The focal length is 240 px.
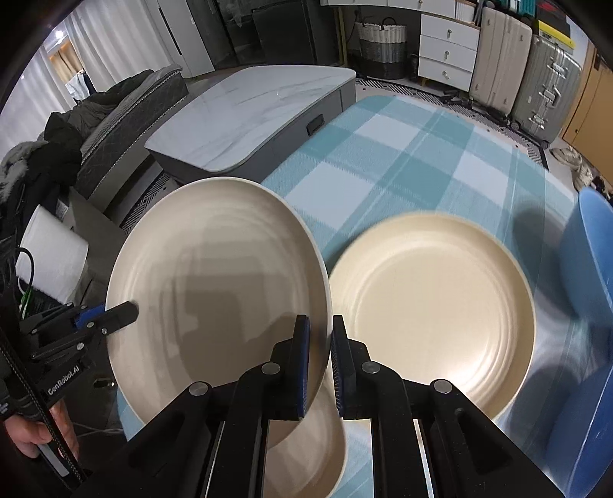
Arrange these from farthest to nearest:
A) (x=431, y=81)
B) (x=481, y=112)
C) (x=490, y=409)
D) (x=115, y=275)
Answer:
(x=431, y=81) → (x=481, y=112) → (x=115, y=275) → (x=490, y=409)

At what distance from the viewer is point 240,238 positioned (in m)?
0.16

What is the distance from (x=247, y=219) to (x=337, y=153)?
0.18 m

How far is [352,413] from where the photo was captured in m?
0.07

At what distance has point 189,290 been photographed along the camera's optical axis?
6.56 inches

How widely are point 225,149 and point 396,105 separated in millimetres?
371

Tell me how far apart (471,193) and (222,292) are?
0.29m

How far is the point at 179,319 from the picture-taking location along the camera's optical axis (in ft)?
0.53

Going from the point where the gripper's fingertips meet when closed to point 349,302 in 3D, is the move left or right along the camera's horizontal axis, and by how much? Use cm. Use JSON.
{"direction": "right", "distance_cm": 2.6}

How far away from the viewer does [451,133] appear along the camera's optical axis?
0.907ft

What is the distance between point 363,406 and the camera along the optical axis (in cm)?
6.9

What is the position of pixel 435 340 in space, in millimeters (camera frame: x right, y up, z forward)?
(100, -63, 175)

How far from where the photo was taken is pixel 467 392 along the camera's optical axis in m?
0.15

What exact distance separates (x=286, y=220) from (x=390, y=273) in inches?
4.10

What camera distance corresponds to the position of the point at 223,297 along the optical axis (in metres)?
0.16

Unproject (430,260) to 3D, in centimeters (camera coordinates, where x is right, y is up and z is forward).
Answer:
(10.6, 0.5, 20.3)

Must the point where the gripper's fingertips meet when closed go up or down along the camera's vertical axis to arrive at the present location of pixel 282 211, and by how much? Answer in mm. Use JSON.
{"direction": "up", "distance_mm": 71}

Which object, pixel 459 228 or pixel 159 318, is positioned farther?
pixel 459 228

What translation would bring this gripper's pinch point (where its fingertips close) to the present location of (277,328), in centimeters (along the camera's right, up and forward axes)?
(-2.6, -0.3, 1.3)

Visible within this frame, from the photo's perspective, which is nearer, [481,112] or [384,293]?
[384,293]

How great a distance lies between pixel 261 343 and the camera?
14.3 cm

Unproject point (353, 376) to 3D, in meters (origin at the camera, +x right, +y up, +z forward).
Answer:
(0.013, -0.039, 0.076)

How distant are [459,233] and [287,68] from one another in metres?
0.88

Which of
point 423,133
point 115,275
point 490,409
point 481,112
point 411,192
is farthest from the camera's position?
point 481,112

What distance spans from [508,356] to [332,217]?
0.735 ft

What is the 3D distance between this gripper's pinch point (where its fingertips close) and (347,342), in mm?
34
